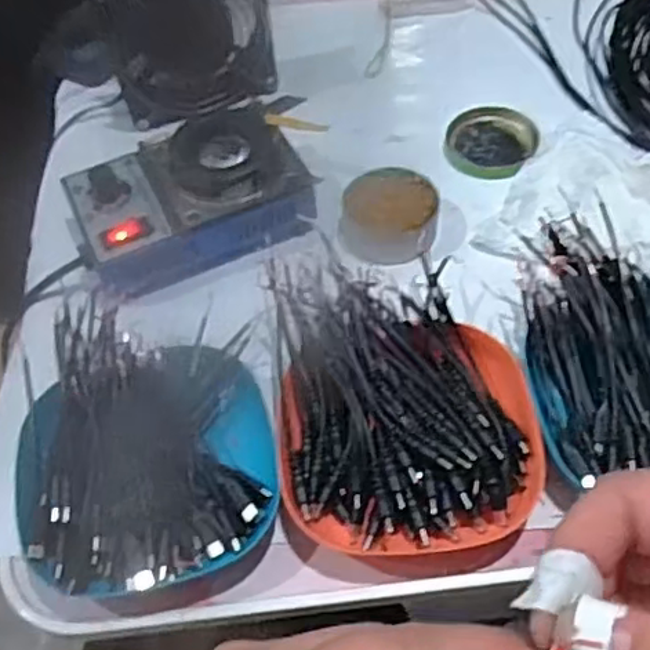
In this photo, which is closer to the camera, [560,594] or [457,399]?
[560,594]

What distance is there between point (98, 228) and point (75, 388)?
0.117m

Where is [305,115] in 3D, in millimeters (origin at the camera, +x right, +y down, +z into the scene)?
(-15, -160, 621)

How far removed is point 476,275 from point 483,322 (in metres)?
0.038

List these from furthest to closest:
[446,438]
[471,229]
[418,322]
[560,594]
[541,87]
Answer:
[541,87], [471,229], [418,322], [446,438], [560,594]

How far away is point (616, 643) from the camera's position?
0.588ft

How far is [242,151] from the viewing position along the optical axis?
533 millimetres

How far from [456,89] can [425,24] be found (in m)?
0.091

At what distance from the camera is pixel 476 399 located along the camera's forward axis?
43.8cm

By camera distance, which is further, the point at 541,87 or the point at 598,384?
the point at 541,87

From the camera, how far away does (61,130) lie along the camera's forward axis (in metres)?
0.629

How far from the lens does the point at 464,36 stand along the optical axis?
2.184 ft

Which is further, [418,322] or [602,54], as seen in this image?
[602,54]

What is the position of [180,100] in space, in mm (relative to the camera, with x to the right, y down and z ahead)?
(-110, -171, 623)

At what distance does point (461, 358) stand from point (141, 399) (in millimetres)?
183

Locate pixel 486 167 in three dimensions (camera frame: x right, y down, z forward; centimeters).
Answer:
(11.6, -11.2, 57.8)

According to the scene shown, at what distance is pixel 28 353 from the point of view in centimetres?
46.3

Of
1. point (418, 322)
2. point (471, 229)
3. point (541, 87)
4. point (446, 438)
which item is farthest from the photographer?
point (541, 87)

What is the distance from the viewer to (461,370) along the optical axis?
45.0cm

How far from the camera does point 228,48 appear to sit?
617 mm

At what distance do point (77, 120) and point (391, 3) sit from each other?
284 mm

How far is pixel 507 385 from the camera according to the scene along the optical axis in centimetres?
44.9

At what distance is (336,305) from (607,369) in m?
0.156
